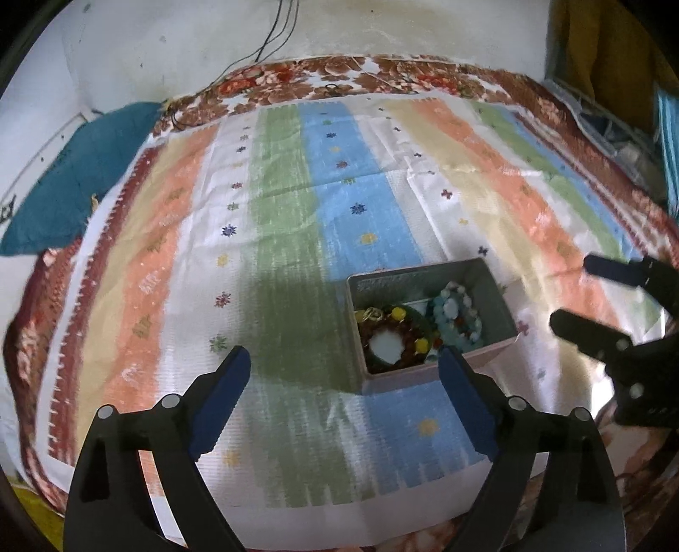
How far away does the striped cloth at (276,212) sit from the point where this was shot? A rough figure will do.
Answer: Approx. 36 centimetres
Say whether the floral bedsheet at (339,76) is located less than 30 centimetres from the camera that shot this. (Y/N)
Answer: N
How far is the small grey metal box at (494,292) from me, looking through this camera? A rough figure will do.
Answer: Approx. 22 centimetres
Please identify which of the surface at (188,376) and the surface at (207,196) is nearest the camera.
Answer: The surface at (188,376)
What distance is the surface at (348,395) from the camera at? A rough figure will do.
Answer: Approx. 22 centimetres
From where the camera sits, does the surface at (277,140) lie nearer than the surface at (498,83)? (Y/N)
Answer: Y
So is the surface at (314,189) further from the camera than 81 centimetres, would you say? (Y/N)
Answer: N
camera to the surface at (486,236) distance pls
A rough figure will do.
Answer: Approx. 32 centimetres
